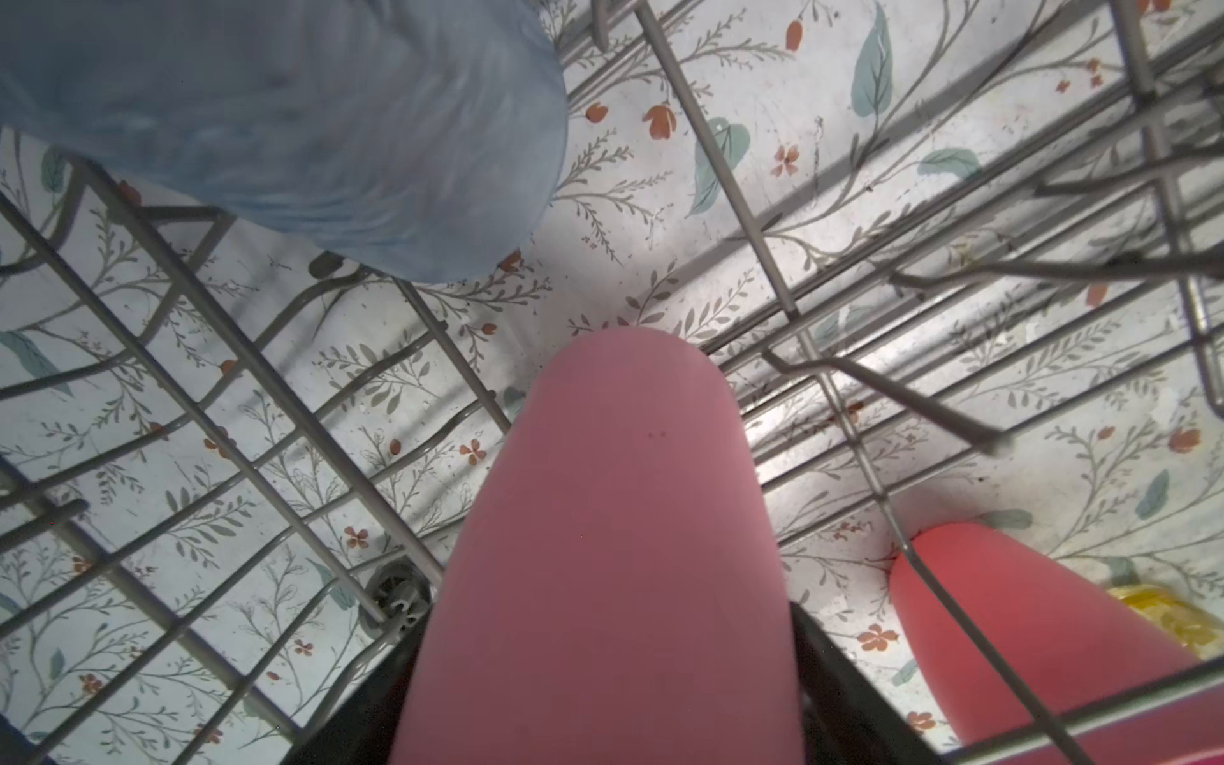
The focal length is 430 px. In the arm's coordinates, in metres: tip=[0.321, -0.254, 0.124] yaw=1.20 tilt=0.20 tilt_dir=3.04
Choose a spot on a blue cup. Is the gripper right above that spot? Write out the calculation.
Blue cup: at (299, 120)
Spot straight below the gripper: (624, 430)
Offset right in the image ≈ -0.043 m
Offset up in the image ≈ 0.092 m
Image right, in the arm's axes = (cos(yaw), sin(yaw)) = (cos(1.20), sin(1.20)) = (0.362, 0.932)
Image up, in the arm's axes = (-sin(yaw), cos(yaw)) = (-0.932, 0.362)
Move = offset right × image right + offset up × image up = -0.043 × (0.362, 0.932) + 0.092 × (-0.932, 0.362) = (-0.101, -0.007) m
Goal = tip + move = (0.321, -0.254) + (-0.101, -0.007) = (0.220, -0.261) m
Distance to move = √((-0.101)² + (-0.007)²) = 0.101 m
Lined up (within 0.02 m)? 0.101 ≥ 0.02, so no
